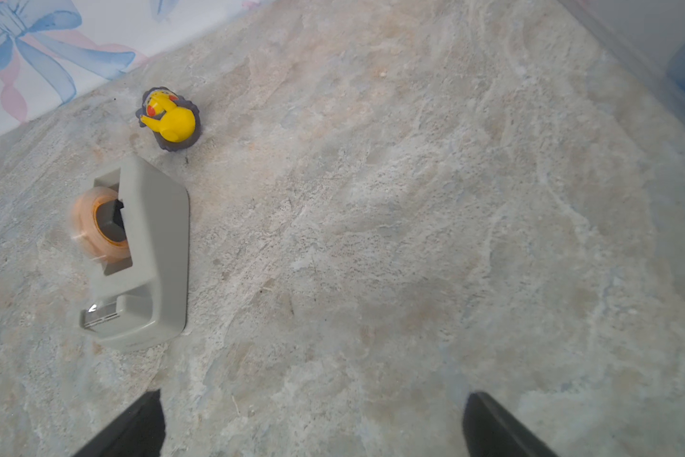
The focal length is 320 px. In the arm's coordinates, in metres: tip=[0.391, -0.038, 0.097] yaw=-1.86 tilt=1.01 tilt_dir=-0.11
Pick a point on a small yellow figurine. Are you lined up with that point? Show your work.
Small yellow figurine: pixel (172, 119)
Where the gripper would land, going straight down: (358, 415)
Offset right in the image ≈ -0.134 m
Offset up in the image ≈ 0.202 m
Image right, in the arm's axes = (cos(yaw), sin(yaw)) = (cos(-1.86), sin(-1.86)) = (-0.285, -0.958)
Image up, in the arm's axes = (-sin(yaw), cos(yaw)) = (0.958, -0.285)
Move = offset right · image right + offset up · image up = -0.134 · (-0.285, -0.958) + 0.202 · (0.958, -0.285) = (0.232, 0.071) m
Target = tip + move = (0.391, -0.038) + (0.232, 0.071) = (0.623, 0.033) m
Length of the move = √(0.232² + 0.071²) = 0.243 m
Lined up (within 0.02 m)? 0.243 ≥ 0.02, so no
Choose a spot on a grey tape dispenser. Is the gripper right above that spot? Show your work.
Grey tape dispenser: pixel (144, 258)
Where the gripper would land, going straight down: (358, 415)
Offset right in the image ≈ -0.126 m
Offset up in the image ≈ 0.084 m
Image right, in the arm's axes = (cos(yaw), sin(yaw)) = (cos(-1.86), sin(-1.86)) = (-0.285, -0.958)
Image up, in the arm's axes = (-sin(yaw), cos(yaw)) = (0.958, -0.285)
Move = offset right · image right + offset up · image up = -0.126 · (-0.285, -0.958) + 0.084 · (0.958, -0.285) = (0.116, 0.097) m
Target = tip + move = (0.391, -0.038) + (0.116, 0.097) = (0.507, 0.059) m
Length of the move = √(0.116² + 0.097²) = 0.151 m
Lined up (within 0.02 m)? 0.151 ≥ 0.02, so no
